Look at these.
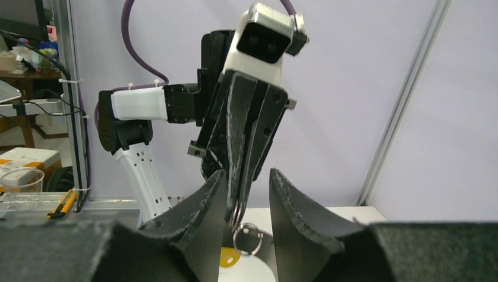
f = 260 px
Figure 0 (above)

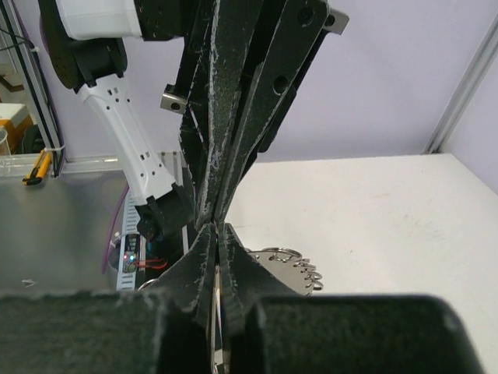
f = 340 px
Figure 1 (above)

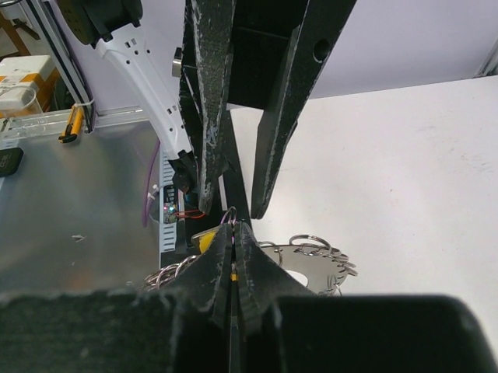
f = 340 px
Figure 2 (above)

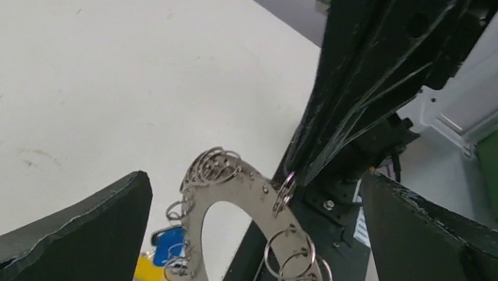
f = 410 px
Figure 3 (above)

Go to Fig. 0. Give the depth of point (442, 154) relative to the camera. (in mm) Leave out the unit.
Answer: 757
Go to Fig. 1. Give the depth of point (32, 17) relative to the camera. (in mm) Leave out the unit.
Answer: 578
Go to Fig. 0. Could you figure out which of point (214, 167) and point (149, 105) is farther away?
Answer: point (149, 105)
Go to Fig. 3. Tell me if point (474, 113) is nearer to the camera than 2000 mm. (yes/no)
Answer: Yes.
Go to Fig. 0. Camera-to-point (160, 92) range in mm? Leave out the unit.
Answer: 397
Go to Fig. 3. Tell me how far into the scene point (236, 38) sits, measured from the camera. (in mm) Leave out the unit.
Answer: 670
